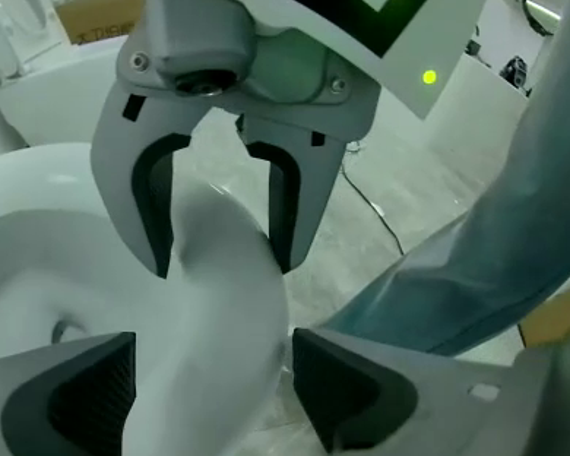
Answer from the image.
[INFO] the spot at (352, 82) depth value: 103 mm
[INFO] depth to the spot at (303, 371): 68 mm
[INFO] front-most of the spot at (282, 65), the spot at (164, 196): The spot at (282, 65)
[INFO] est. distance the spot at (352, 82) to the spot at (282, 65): 39 mm
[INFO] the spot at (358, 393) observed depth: 43 mm
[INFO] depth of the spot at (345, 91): 103 mm
